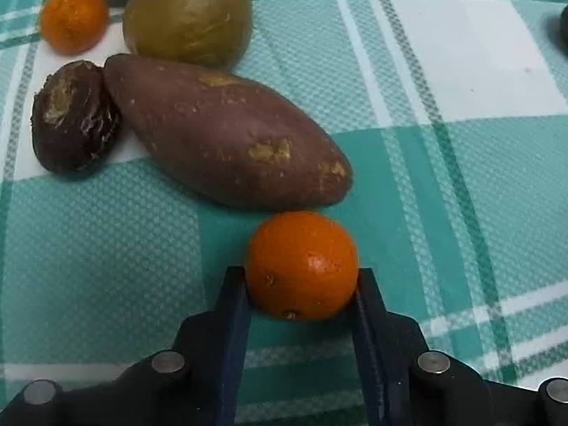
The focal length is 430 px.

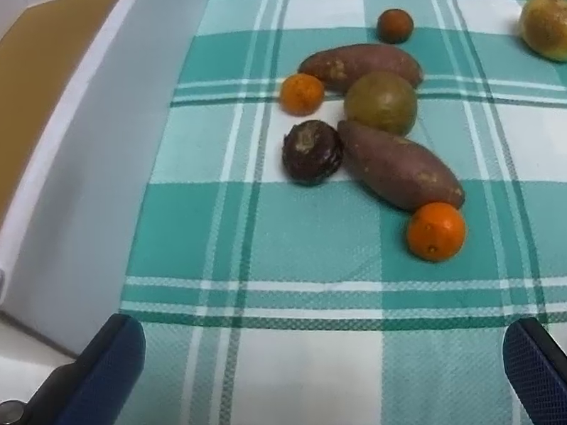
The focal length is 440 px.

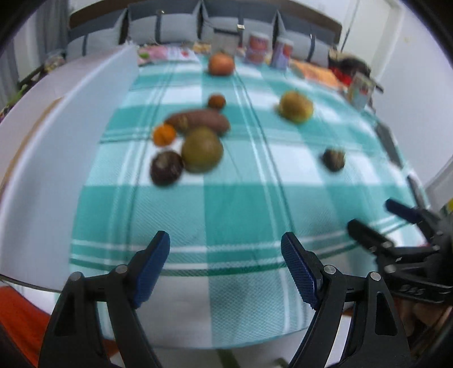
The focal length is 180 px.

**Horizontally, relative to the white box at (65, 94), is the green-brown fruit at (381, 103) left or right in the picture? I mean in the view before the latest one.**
right

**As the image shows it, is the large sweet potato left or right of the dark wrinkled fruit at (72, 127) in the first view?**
right

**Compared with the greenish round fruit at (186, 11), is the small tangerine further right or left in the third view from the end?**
left

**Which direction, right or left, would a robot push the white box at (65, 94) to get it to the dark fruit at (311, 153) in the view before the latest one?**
right

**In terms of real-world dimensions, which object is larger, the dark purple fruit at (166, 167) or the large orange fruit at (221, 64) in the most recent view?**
large orange fruit

